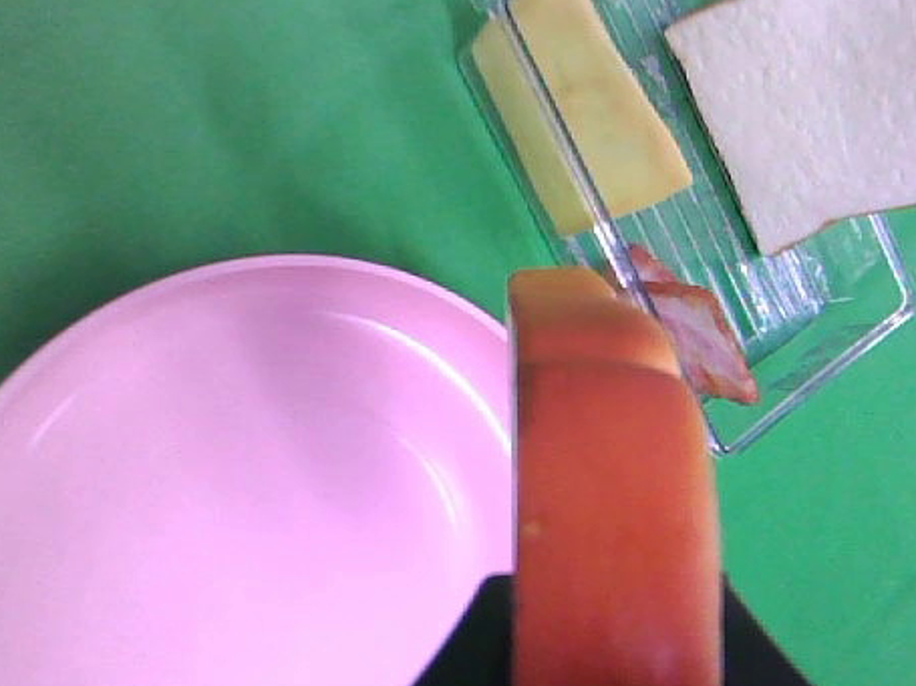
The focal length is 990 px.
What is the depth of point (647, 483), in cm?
8.5
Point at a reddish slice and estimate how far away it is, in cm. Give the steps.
Position in the image: (615, 662)
Edge pixels: (516, 588), (717, 588)
Size in pixels = 717 - 516 = 201 px
Real size ≈ 1.8 cm
Distance = focal length * real size / size in pixels = 990 * 1.8 / 201 = 8.9 cm
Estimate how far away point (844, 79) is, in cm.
38.7
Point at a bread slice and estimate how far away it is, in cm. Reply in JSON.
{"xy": [862, 83], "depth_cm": 38.3}
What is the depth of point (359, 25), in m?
0.359
